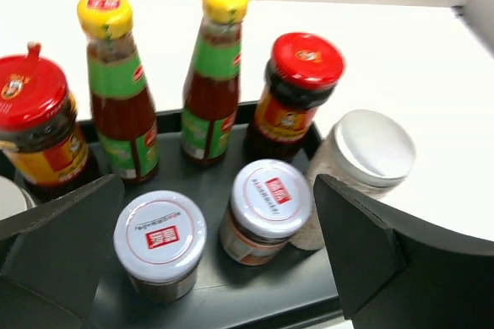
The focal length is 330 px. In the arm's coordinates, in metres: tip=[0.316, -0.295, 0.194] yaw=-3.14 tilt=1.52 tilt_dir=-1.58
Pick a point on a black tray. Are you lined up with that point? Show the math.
Black tray: pixel (238, 303)
Where the gripper would land if it went straight down: (199, 247)
Offset right in the image: about 0.045 m
Offset up in the image: about -0.016 m
Image right, in the arm's axes = (cos(yaw), sin(yaw)) = (cos(-3.14), sin(-3.14)) = (-1.000, -0.002)
Image up, in the arm's axes = (-sin(yaw), cos(yaw)) = (0.002, -1.000)
Move = offset right * image right + offset up * image up = 0.045 * (-1.000, -0.002) + (-0.016) * (0.002, -1.000) = (-0.045, 0.016) m
Goal = tip + move = (0.316, -0.295) + (-0.045, 0.016) = (0.271, -0.279) m
Length of the move = sqrt((-0.045)^2 + 0.016^2) = 0.048 m
Lined up (within 0.02 m)? 0.048 >= 0.02, so no
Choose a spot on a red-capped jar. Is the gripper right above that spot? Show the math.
Red-capped jar: pixel (19, 100)
Where the gripper would land if it went straight down: (199, 247)
Offset right in the image: about -0.127 m
Offset up in the image: about 0.076 m
Image right, in the arm's axes = (cos(yaw), sin(yaw)) = (cos(-3.14), sin(-3.14)) = (-1.000, -0.002)
Image up, in the arm's axes = (-sin(yaw), cos(yaw)) = (0.002, -1.000)
Move = offset right * image right + offset up * image up = -0.127 * (-1.000, -0.002) + 0.076 * (0.002, -1.000) = (0.127, -0.076) m
Goal = tip + move = (0.316, -0.295) + (0.127, -0.076) = (0.443, -0.371) m
Length of the move = sqrt(0.127^2 + (-0.076)^2) = 0.148 m
Lined up (within 0.02 m)? 0.148 >= 0.02, so no
